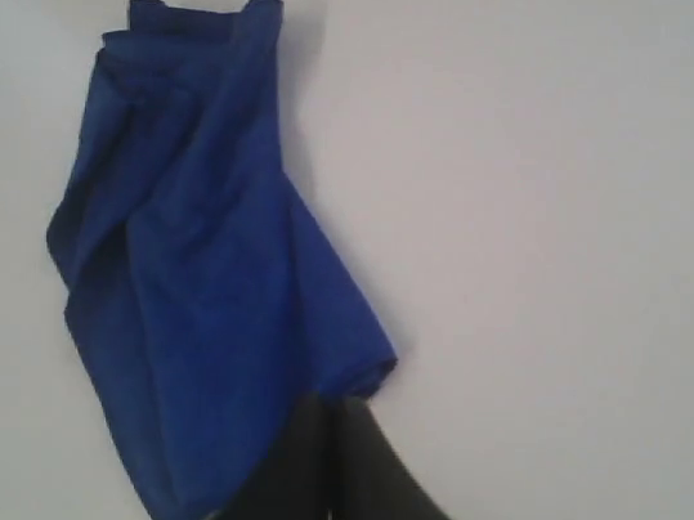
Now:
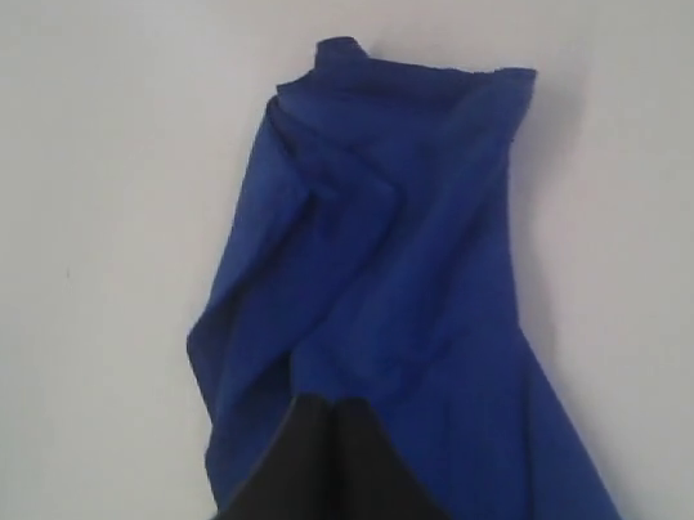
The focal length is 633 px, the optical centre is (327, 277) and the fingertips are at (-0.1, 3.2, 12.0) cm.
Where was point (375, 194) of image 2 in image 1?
[177, 100]
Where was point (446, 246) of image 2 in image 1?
[227, 122]
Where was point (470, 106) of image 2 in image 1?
[239, 29]
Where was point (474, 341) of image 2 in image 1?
[253, 186]
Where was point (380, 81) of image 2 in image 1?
[178, 24]
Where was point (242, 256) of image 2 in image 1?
[84, 161]
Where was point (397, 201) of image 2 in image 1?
[194, 102]
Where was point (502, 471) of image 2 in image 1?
[279, 273]
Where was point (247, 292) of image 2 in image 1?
[90, 185]
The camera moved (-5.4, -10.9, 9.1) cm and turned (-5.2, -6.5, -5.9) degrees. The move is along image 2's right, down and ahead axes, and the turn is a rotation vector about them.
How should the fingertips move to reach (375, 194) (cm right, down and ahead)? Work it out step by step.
Match in image 1: (177, 100)
Lens distortion: small
Corrected for the turn = (177, 100) rotated by (5.2, 6.5, 5.9) degrees = (270, 29)
Disparity in y = 29 - 194 = -165 px
Pixels from centre = 29 - 277 = -248 px
Depth = (focal length * move down - pixels from centre * move ahead) / disparity = (633 * (-10.9) - (-248) * 9.1) / (-165) = (-6899.7 - (-2256.8)) / (-165) = -4642.9 / (-165) = 28.1 cm
Right of the camera = (x - centre x) * depth / focal length = (375 - 327) * 28.1 / 633 = 2.1 cm
Down from the camera = (y - centre y) * depth / focal length = (194 - 277) * 28.1 / 633 = -3.7 cm
From the fingertips = (right, down, depth) - fingertips = (2.1, -3.7, 28.1) - (-0.1, 3.2, 12.0) = (2.2, -6.9, 16.1) cm
Between the fingers? no
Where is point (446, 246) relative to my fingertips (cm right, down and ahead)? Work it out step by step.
Match in image 1: (227, 122)
Lens distortion: small
Corrected for the turn = (227, 122) rotated by (5.2, 6.5, 5.9) degrees = (317, 55)
Disparity in y = 55 - 246 = -191 px
Pixels from centre = 55 - 277 = -222 px
Depth = (focal length * move down - pixels from centre * move ahead) / disparity = (633 * (-10.9) - (-222) * 9.1) / (-191) = (-6899.7 - (-2020.2)) / (-191) = -4879.5 / (-191) = 25.5 cm
Right of the camera = (x - centre x) * depth / focal length = (446 - 327) * 25.5 / 633 = 4.8 cm
Down from the camera = (y - centre y) * depth / focal length = (246 - 277) * 25.5 / 633 = -1.2 cm
From the fingertips = (right, down, depth) - fingertips = (4.8, -1.2, 25.5) - (-0.1, 3.2, 12.0) = (4.9, -4.4, 13.5) cm
Between the fingers? no
